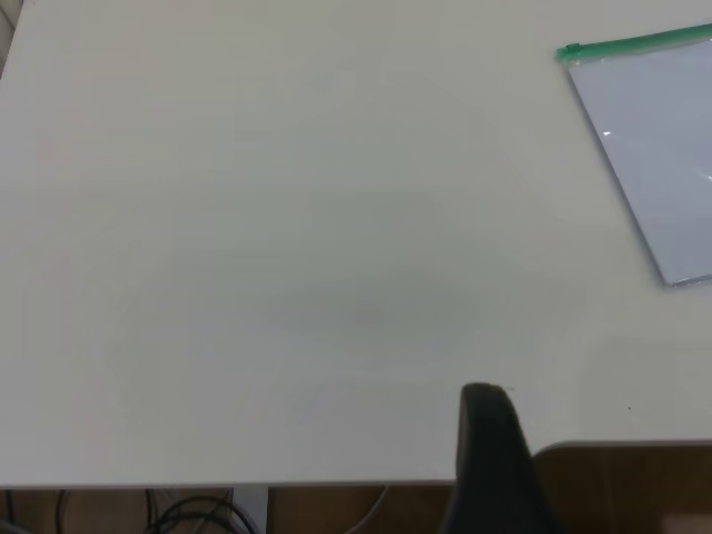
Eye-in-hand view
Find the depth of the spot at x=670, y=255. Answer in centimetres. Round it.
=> 52
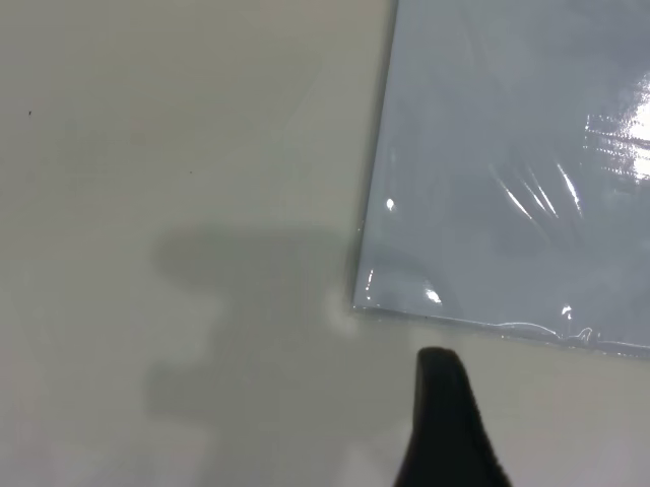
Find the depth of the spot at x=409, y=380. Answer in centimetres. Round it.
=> 11
